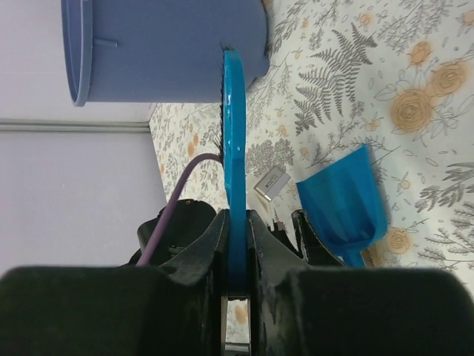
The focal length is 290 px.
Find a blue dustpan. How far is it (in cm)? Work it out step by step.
Position in the image: (341, 199)
Endpoints: (328, 167), (372, 242)
Span in pixels = √((372 − 328)² + (242 − 167)²) = 87 px
Physical span ≈ 11.1 cm
Depth = focal length × physical span / span in pixels = 290 × 11.1 / 87 = 37.0 cm
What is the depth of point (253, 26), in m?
0.425
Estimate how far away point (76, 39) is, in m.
0.480
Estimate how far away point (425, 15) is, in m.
0.281
